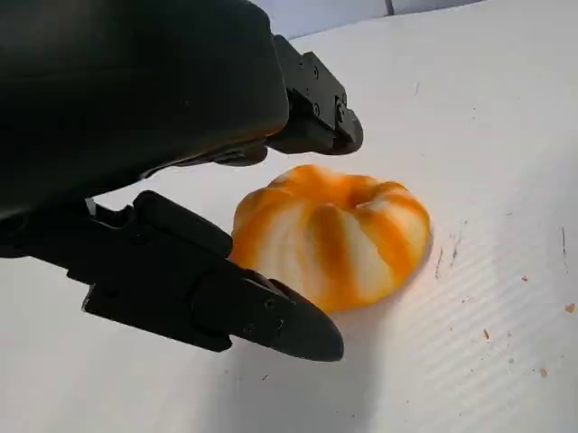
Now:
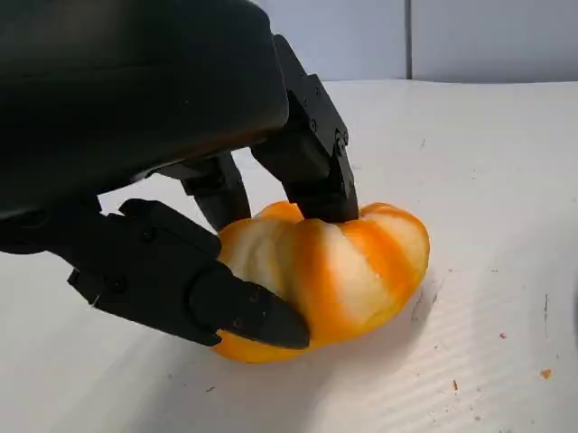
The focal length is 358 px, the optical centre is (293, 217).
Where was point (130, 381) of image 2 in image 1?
[192, 381]
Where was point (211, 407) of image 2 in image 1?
[270, 392]
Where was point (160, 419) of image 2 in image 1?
[228, 410]
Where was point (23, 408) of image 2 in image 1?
[107, 420]
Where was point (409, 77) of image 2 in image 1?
[391, 12]
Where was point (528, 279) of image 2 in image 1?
[543, 216]
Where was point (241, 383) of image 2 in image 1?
[292, 366]
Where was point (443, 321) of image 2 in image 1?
[467, 274]
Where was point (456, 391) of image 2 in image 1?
[488, 339]
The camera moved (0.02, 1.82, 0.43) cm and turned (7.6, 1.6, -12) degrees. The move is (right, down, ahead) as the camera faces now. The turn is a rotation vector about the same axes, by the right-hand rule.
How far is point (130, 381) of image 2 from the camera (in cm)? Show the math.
Same point in image 1: (192, 381)
Lens distortion: small
Corrected for the turn = (192, 381) rotated by (-7.6, -1.6, 12) degrees = (134, 416)
Parallax in y = 416 - 381 = 35 px
Pixels from centre = 416 - 217 = 199 px
Depth = (focal length * move down - pixels from centre * move ahead) / parallax = (358 * 1.82 - 199 * 0.43) / 35 = (651.56 - 85.57) / 35 = 565.99 / 35 = 16.2 cm
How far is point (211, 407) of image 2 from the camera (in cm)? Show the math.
Same point in image 1: (270, 392)
Lens distortion: small
Corrected for the turn = (270, 392) rotated by (-7.6, -1.6, 12) degrees = (214, 445)
Parallax in y = 445 - 407 = 38 px
Pixels from centre = 445 - 217 = 228 px
Depth = (focal length * move down - pixels from centre * move ahead) / parallax = (358 * 1.82 - 228 * 0.43) / 38 = (651.56 - 98.04) / 38 = 553.52 / 38 = 14.6 cm
